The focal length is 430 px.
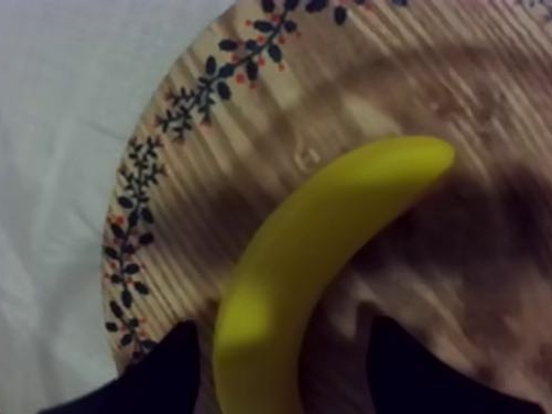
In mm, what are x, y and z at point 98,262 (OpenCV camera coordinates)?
(-95, 30, 214)

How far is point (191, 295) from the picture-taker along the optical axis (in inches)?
7.59

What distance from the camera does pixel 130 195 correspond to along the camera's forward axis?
195 mm

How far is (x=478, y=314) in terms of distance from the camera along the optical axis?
0.162 metres

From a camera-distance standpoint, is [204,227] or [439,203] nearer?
[439,203]

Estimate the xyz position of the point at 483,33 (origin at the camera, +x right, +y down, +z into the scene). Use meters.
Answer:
(0.084, -0.071, 0.149)

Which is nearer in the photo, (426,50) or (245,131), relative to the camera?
(426,50)

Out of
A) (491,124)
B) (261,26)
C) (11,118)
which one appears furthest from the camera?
(11,118)

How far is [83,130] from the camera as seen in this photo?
0.685ft

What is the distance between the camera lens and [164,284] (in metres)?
0.195

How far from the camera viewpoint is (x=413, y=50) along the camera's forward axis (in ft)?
0.518

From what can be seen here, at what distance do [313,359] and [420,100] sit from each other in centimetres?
12.0

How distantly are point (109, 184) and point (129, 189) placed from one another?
0.067ft

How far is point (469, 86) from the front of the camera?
0.504 ft

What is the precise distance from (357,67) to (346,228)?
0.214ft

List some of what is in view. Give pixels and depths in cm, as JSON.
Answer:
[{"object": "wooden board", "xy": [521, 220], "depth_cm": 15.3}]

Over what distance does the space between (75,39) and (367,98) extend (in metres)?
0.161

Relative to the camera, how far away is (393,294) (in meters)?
0.171
